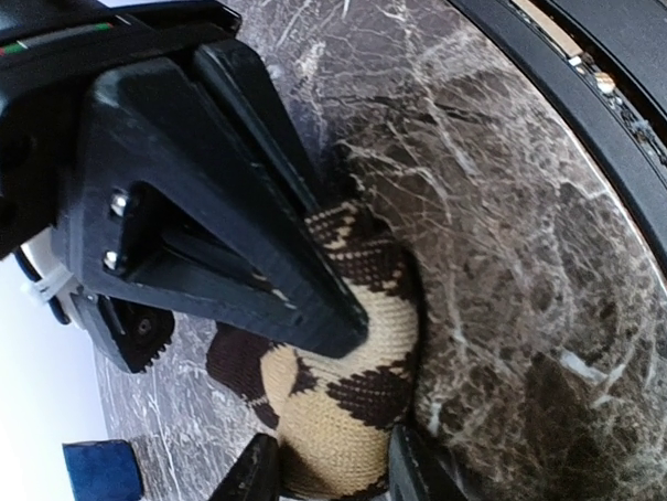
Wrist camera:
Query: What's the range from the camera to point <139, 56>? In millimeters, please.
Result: The depth is 64 millimeters.
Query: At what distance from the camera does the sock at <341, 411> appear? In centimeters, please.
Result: I'd estimate 9.0 centimeters.
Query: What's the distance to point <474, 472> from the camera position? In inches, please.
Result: Point <474, 472> sits about 3.3 inches away.
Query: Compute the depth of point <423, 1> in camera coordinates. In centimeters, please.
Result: Close to 10.2 centimeters.
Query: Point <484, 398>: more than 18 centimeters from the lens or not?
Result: no
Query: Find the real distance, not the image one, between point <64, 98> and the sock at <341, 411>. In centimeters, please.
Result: Close to 9.3 centimeters.
